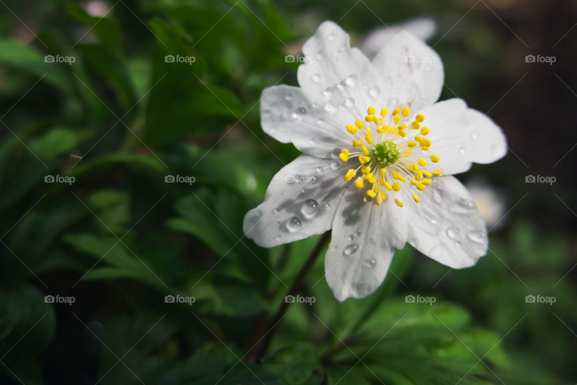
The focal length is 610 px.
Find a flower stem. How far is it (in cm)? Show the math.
Pixel: (285, 304)
Edges: (251, 362), (328, 231)
Span in the image = sqrt((328 - 251)^2 + (362 - 231)^2) = 152 px
True span: about 2.3 cm
Depth = focal length * true span / span in the image = 610 * 2.3 / 152 = 9.2 cm
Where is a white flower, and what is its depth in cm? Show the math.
Pixel: (373, 161)
Edges: (335, 24), (383, 278)
Span in the image = sqrt((383 - 335)^2 + (278 - 24)^2) = 258 px
True span: about 3.5 cm
Depth = focal length * true span / span in the image = 610 * 3.5 / 258 = 8.3 cm
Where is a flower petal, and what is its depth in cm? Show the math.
Pixel: (360, 245)
Edges: (344, 300), (370, 202)
Span in the image = sqrt((370 - 344)^2 + (300 - 202)^2) = 101 px
True span: about 1.3 cm
Depth = focal length * true span / span in the image = 610 * 1.3 / 101 = 7.9 cm
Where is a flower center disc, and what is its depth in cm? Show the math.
Pixel: (390, 154)
Edges: (373, 107), (402, 205)
Span in the image = sqrt((402 - 373)^2 + (205 - 107)^2) = 102 px
True span: about 1.4 cm
Depth = focal length * true span / span in the image = 610 * 1.4 / 102 = 8.4 cm
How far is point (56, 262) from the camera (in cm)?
9.2
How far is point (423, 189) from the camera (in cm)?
8.3
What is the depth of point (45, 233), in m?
0.095
